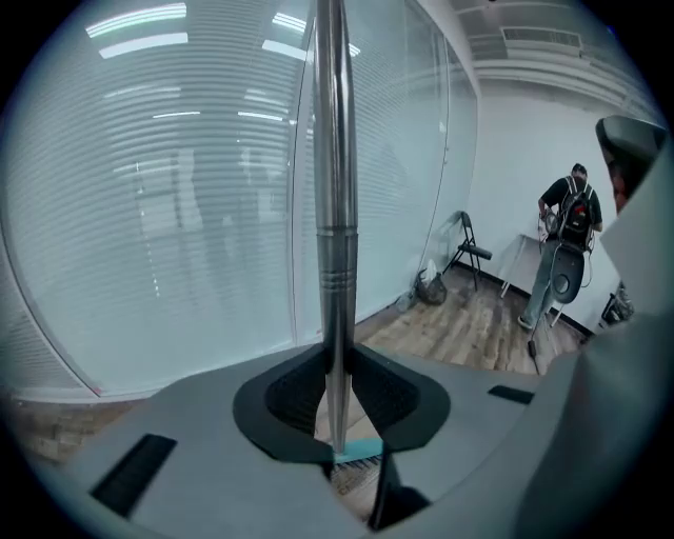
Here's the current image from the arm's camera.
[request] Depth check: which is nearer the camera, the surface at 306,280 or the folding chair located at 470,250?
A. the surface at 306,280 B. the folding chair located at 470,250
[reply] A.
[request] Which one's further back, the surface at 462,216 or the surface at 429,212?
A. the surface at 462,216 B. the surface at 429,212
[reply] A.
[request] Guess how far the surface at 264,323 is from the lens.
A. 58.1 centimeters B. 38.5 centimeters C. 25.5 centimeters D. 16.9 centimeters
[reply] A.
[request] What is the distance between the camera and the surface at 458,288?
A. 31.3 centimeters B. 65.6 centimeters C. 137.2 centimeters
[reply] C.
